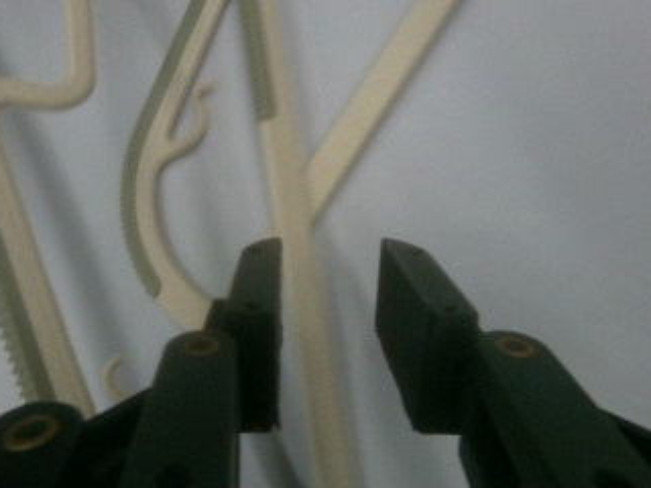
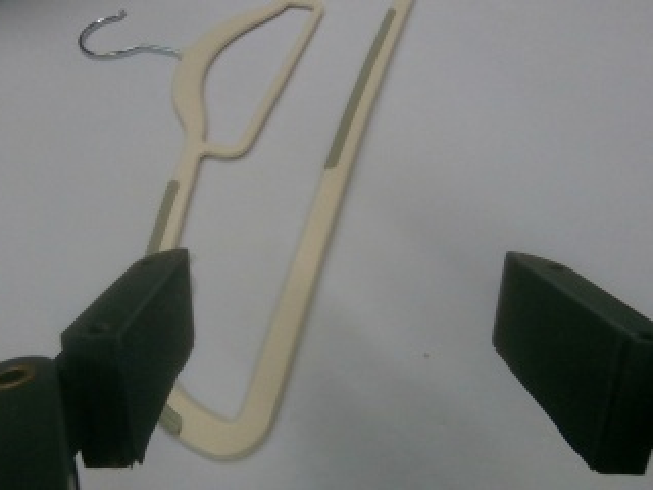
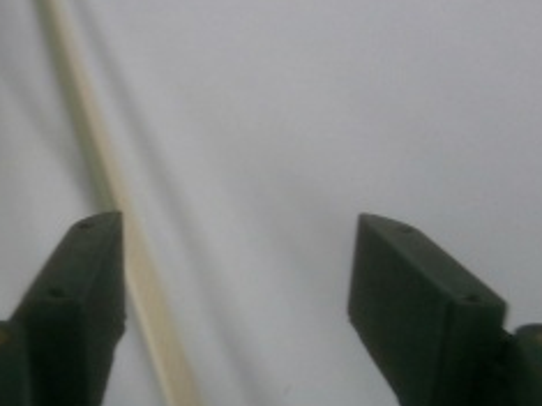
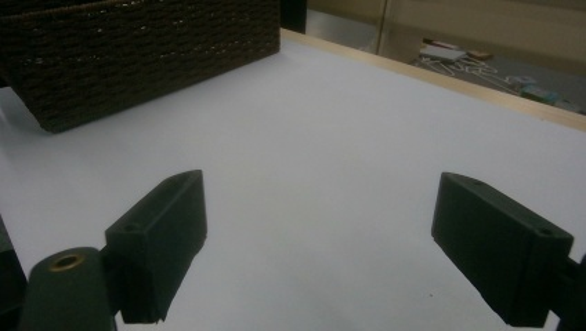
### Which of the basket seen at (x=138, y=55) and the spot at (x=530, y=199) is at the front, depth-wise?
the spot at (x=530, y=199)

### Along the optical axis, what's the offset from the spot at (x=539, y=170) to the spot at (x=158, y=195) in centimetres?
-21.6 cm

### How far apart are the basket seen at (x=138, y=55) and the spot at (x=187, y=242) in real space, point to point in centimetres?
36.8 cm

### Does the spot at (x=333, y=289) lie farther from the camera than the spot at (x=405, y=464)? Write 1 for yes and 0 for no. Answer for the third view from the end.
1

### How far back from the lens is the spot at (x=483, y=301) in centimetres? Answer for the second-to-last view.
7.5 cm

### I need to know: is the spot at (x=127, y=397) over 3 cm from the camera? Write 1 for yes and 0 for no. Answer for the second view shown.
1

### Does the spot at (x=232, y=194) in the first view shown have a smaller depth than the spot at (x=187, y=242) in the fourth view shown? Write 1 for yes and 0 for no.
0

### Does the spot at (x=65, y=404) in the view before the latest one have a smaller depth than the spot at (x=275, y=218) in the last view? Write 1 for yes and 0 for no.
1

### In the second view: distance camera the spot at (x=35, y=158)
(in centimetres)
23.2 cm

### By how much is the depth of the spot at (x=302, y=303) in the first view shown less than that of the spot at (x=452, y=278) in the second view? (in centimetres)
5.4 cm

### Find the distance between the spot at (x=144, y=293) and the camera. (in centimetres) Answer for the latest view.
6.7 cm

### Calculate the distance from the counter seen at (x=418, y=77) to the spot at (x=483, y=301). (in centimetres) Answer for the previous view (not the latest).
18.9 cm

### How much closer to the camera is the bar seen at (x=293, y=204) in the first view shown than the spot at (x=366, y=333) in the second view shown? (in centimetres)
3.6 cm

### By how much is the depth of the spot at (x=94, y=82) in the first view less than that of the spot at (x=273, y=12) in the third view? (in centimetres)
10.2 cm

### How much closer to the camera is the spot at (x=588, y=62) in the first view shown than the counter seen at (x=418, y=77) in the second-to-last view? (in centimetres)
10.2 cm

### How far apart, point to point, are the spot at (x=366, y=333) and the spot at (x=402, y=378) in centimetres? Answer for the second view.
2.2 cm

